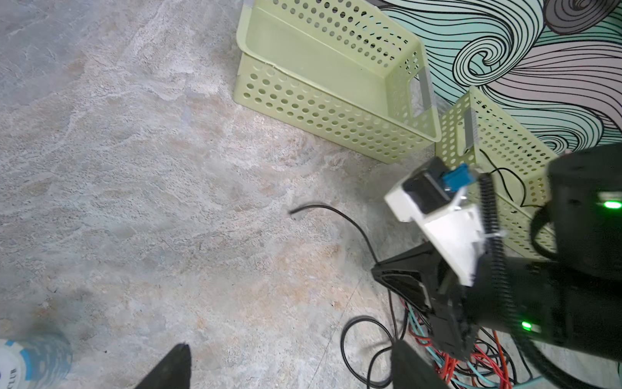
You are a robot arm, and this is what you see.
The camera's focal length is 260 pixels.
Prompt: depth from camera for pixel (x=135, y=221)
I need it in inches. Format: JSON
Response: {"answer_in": 9.1}

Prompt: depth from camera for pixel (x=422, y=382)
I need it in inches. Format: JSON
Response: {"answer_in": 2.9}

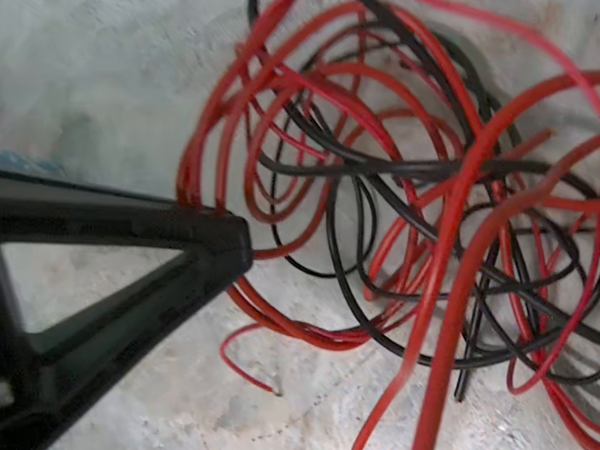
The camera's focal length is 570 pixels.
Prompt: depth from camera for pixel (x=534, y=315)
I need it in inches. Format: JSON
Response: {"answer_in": 6.7}

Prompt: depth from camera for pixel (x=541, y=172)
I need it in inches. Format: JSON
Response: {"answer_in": 7.0}

